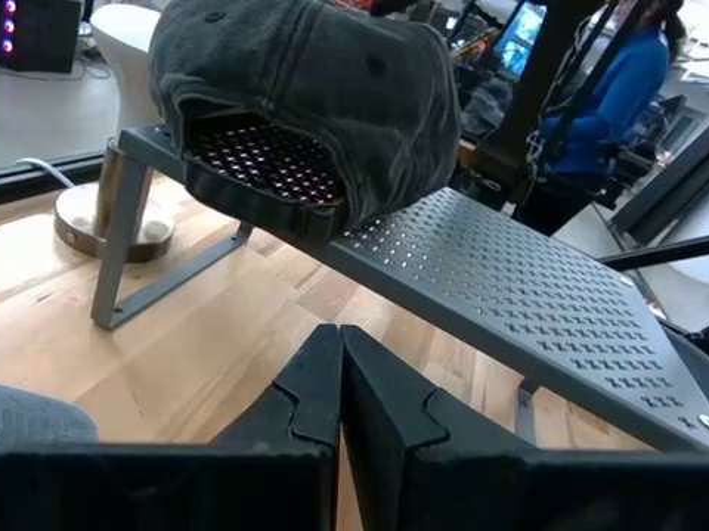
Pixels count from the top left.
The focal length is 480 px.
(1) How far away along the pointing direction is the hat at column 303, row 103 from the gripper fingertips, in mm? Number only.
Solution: 147
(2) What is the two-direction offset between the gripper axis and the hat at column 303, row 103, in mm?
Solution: left by 5 and up by 52
